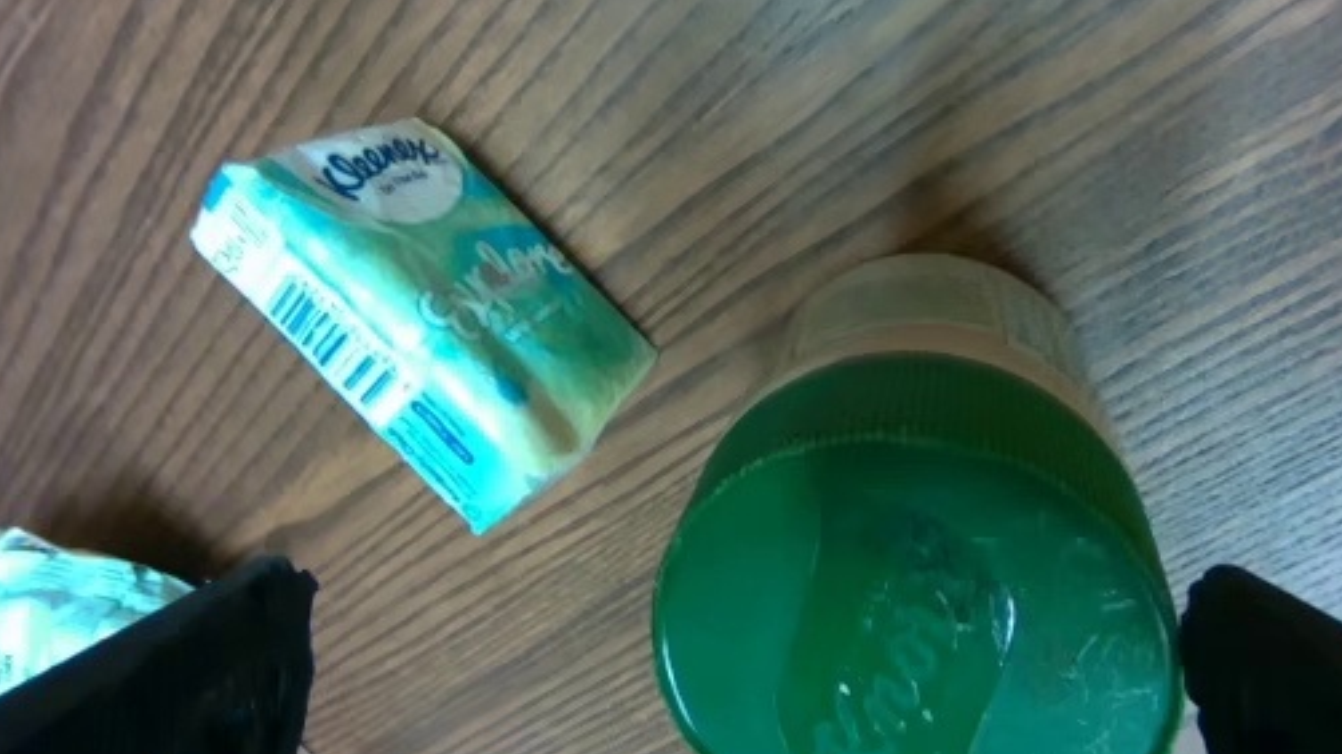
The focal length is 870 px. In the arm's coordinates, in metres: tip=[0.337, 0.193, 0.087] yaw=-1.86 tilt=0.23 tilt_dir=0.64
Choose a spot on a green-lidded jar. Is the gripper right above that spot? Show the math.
Green-lidded jar: pixel (918, 616)
Spot straight below the gripper: (782, 560)
Gap right in the picture ≈ 0.016 m
Gap up in the picture ≈ -0.006 m
Picture right, in the arm's axes = (cos(yaw), sin(yaw)) = (cos(-1.86), sin(-1.86)) = (-0.285, -0.958)
Picture up, in the arm's axes = (-sin(yaw), cos(yaw)) = (0.958, -0.285)
Move = gap right × picture right + gap up × picture up = 0.016 × (-0.285, -0.958) + (-0.006) × (0.958, -0.285) = (-0.010, -0.014) m
Goal = tip + move = (0.337, 0.193) + (-0.010, -0.014) = (0.327, 0.179) m
Length of the move = √((-0.010)² + (-0.014)²) = 0.017 m
Lined up (within 0.02 m)? 0.017 < 0.02, so yes
